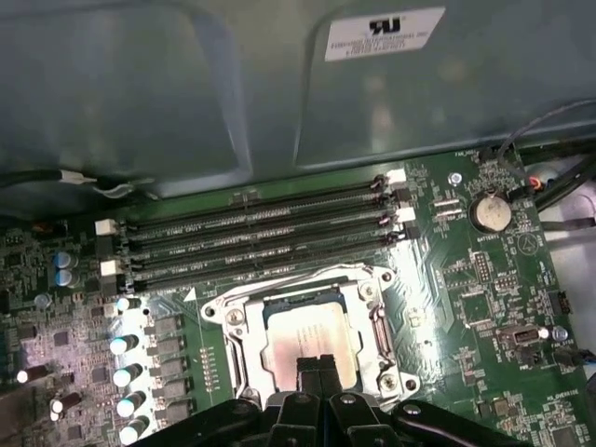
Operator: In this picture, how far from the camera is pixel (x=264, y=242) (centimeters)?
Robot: 19.5
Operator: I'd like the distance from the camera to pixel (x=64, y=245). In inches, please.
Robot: 7.5
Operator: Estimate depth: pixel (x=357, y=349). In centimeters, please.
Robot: 18.5
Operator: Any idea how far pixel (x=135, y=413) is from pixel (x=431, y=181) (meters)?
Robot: 0.198
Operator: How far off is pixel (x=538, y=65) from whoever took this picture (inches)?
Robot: 5.3
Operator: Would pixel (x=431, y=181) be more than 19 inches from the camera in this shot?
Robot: No
